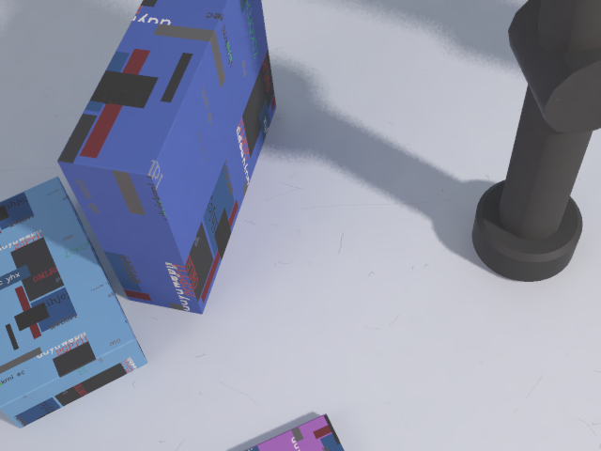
- Quick one: the spot at pixel (x=242, y=431) nearer the lens than the spot at pixel (x=315, y=182)?
= Yes
- Quick one: the spot at pixel (x=131, y=0) nearer the lens than the box seen at (x=174, y=145)?
= No
- Quick one: the spot at pixel (x=7, y=394) nearer the lens than the spot at pixel (x=411, y=167)?
= Yes
- Tell me how far into the scene the spot at pixel (x=4, y=224) sits, measured from the camera. I need it in mm. No need to be exact. Number only.
= 589
